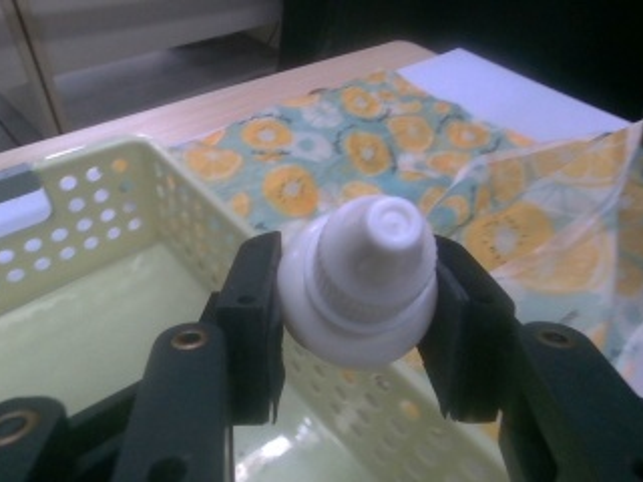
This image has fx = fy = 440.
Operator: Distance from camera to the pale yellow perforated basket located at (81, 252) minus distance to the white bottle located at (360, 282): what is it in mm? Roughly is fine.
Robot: Subtracting the depth of the white bottle located at (360, 282) from that of the pale yellow perforated basket located at (81, 252) gives 197 millimetres.
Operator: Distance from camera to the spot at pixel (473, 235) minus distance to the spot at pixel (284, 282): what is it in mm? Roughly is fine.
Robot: Subtracting the depth of the spot at pixel (284, 282) from that of the spot at pixel (473, 235) gives 260 millimetres.
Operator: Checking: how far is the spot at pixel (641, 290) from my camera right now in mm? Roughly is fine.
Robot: From the viewpoint of this photo, the spot at pixel (641, 290) is 323 millimetres away.
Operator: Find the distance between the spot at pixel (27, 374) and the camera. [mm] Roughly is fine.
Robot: The distance from the camera to the spot at pixel (27, 374) is 231 millimetres.
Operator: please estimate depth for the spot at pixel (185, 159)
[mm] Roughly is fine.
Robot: As far as I can tell, the spot at pixel (185, 159) is 342 millimetres from the camera.
